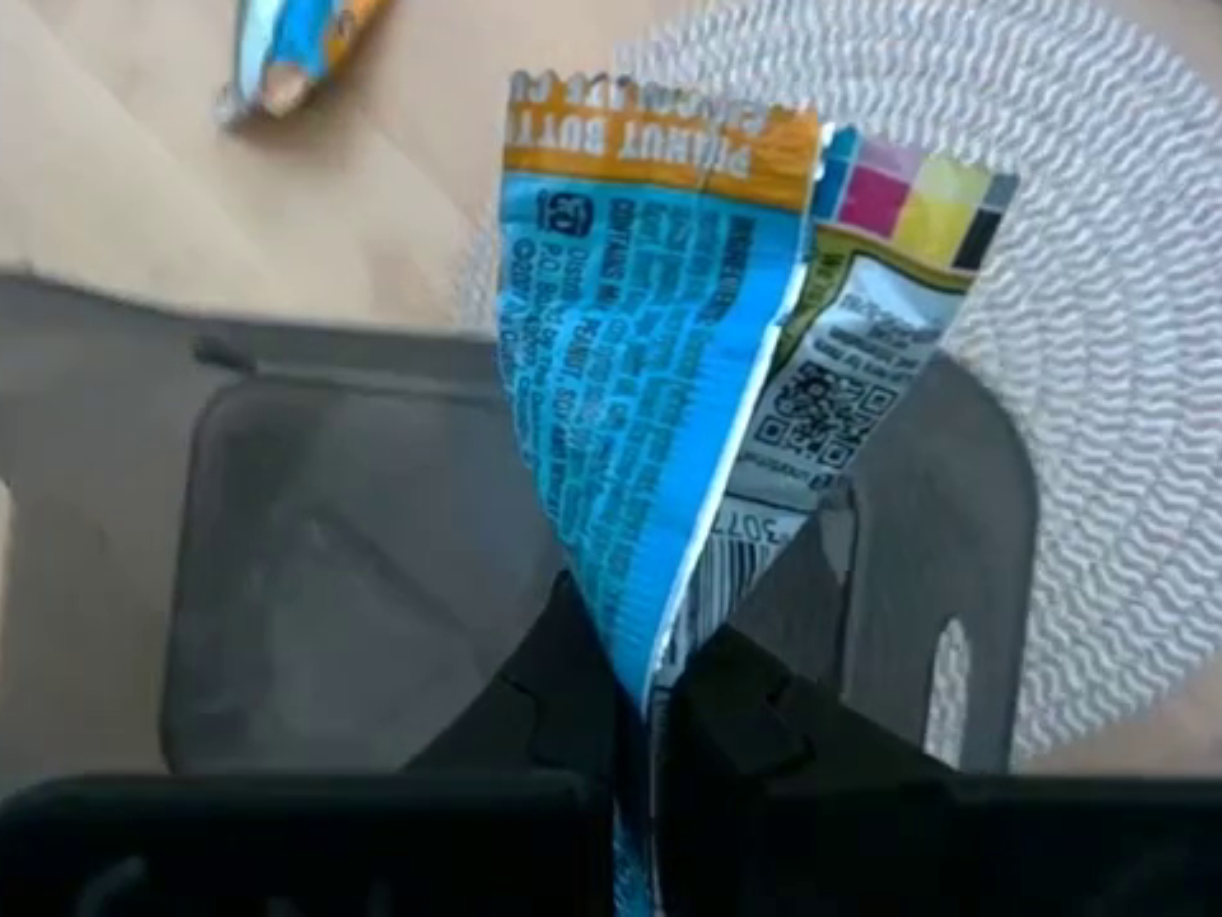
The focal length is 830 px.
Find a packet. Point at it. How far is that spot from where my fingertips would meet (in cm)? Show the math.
Where the fingertips would meet: pixel (615, 604), depth ~ 10.9 cm
Packet: pixel (653, 205), depth ~ 8.1 cm
Forward = object depth - fingertip depth = 8.1 - 10.9 = -2.8 cm
Right of the fingertips ~ 0.1 cm
Down from the fingertips ~ -4.4 cm
Distance = sqrt(forward**2 + right**2 + down**2) = sqrt((-2.8)**2 + 0.1**2 + (-4.4)**2) = 5.2 cm
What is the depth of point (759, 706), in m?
0.07
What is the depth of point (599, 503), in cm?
8.2
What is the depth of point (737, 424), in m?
0.08
